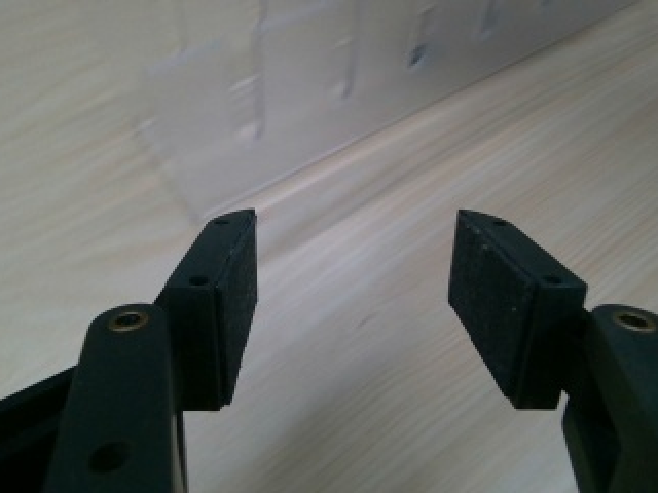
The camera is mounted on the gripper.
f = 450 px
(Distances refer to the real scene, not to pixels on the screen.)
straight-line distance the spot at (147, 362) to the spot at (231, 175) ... 5 inches
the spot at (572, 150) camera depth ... 8 inches
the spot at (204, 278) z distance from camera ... 3 inches
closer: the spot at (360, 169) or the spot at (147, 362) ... the spot at (147, 362)
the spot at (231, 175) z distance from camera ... 7 inches
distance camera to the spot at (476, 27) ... 8 inches
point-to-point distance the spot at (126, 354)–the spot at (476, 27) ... 8 inches
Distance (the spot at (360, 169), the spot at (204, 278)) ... 5 inches
